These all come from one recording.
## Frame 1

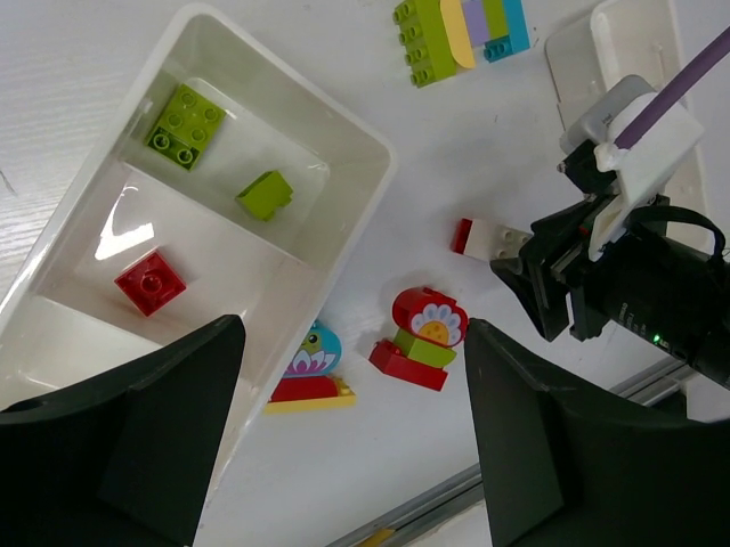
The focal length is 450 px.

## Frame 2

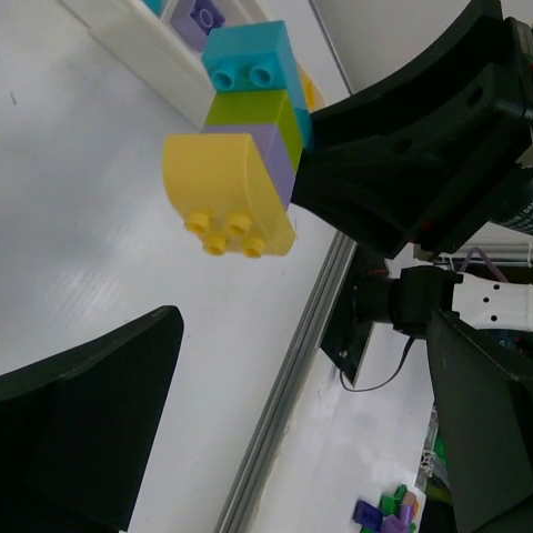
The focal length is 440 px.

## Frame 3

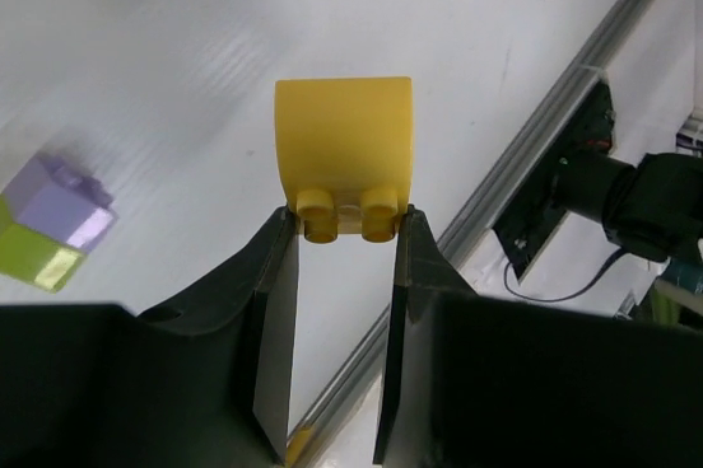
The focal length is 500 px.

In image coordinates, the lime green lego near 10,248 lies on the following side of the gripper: left.
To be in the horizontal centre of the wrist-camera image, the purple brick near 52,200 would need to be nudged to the right.
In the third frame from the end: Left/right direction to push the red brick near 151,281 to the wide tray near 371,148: right.
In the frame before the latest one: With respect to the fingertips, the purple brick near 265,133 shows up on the left side of the frame.
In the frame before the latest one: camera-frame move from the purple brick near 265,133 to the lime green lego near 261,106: 0.3 centimeters left, 1.3 centimeters up and 0.7 centimeters forward
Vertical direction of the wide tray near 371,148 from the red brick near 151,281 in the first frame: up
